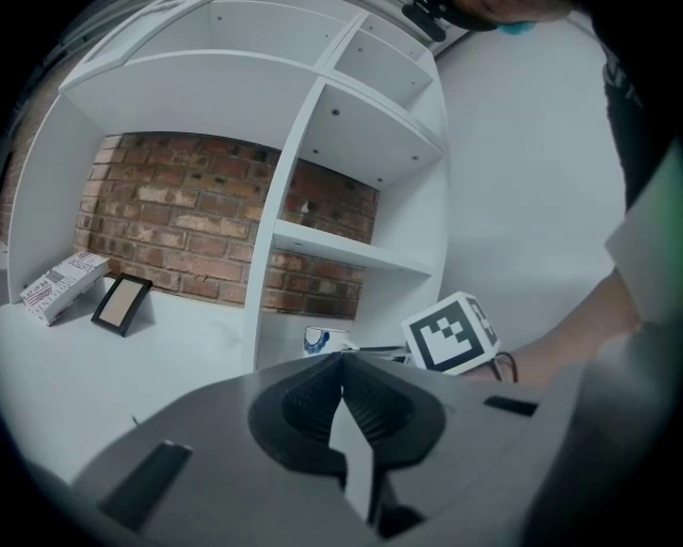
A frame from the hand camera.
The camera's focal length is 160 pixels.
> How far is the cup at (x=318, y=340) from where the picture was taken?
24.2 cm
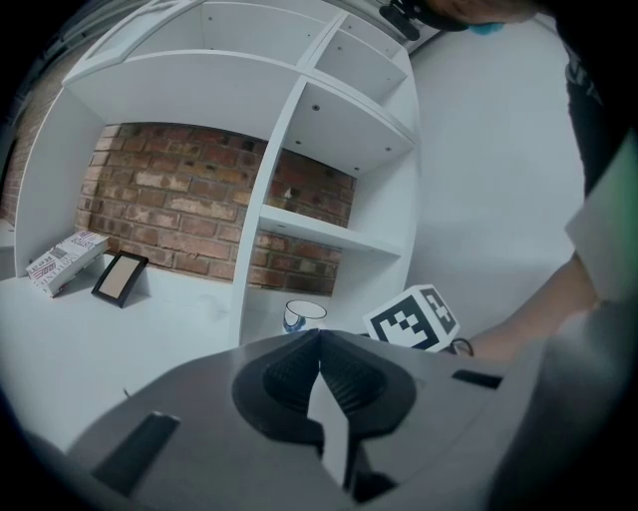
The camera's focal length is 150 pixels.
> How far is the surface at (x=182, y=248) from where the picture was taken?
37.4 cm
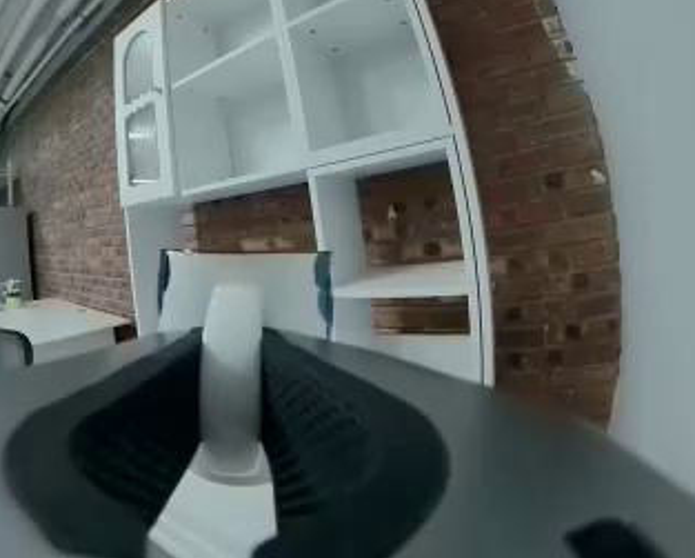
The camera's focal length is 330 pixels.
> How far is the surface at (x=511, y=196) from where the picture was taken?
82.5 cm
